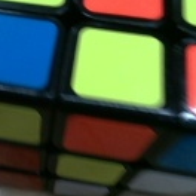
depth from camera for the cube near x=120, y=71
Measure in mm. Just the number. 54
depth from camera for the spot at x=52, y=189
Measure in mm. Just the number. 94
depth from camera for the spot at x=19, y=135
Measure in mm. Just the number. 59
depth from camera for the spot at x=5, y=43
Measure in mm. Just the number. 53
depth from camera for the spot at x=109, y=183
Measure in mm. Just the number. 77
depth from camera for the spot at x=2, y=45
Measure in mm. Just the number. 52
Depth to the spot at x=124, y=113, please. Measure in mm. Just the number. 51
